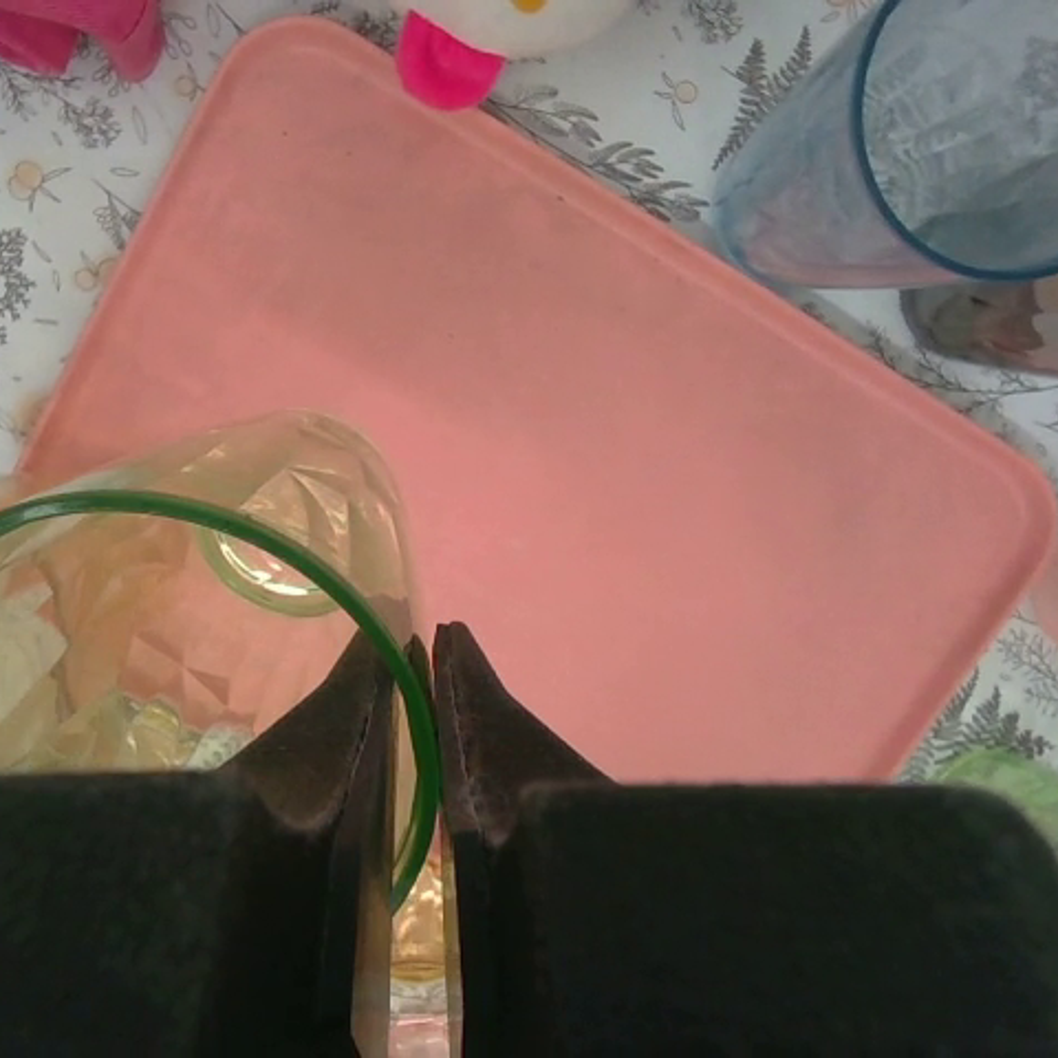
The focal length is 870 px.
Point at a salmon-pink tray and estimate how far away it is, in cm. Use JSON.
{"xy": [602, 486], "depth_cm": 35.5}
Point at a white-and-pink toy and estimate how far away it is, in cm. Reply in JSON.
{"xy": [492, 34], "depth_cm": 28.3}
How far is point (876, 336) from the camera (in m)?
0.349
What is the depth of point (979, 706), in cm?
37.6
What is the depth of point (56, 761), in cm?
15.8
